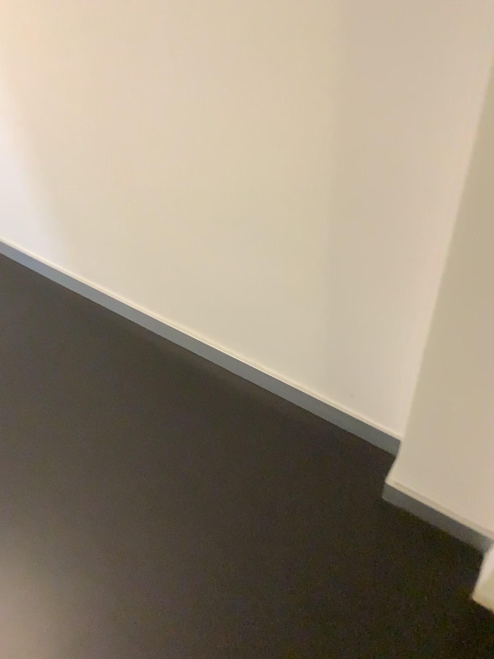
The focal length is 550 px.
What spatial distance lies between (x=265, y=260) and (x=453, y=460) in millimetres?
597

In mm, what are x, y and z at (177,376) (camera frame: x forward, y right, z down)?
(1696, -219, 149)

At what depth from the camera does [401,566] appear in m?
1.26

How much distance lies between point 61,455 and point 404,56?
130 cm

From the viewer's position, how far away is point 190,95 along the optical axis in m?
1.09

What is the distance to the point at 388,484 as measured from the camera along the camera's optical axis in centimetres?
131

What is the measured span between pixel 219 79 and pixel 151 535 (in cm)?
105

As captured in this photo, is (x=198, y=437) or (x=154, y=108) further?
(x=198, y=437)

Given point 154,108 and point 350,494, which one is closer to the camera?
point 154,108

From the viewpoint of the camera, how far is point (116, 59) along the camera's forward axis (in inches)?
45.2

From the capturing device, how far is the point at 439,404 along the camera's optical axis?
3.41 ft

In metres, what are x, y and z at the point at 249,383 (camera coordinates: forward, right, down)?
(1.64, 0.00, 0.17)

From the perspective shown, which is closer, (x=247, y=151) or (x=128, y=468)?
(x=247, y=151)

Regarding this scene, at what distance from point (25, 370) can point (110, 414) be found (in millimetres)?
364

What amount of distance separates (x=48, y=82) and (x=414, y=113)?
932 mm

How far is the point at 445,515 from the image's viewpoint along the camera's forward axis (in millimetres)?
1258

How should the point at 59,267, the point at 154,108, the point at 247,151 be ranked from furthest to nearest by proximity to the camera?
the point at 59,267
the point at 154,108
the point at 247,151

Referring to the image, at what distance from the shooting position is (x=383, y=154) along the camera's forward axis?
0.91m

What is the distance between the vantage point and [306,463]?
4.78 feet

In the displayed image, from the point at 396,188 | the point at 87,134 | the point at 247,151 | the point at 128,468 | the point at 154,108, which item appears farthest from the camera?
the point at 128,468

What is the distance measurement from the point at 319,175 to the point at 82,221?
0.91 meters

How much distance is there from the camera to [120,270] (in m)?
1.71

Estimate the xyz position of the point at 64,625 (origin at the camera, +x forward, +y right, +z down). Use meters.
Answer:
(1.23, -0.41, 0.67)
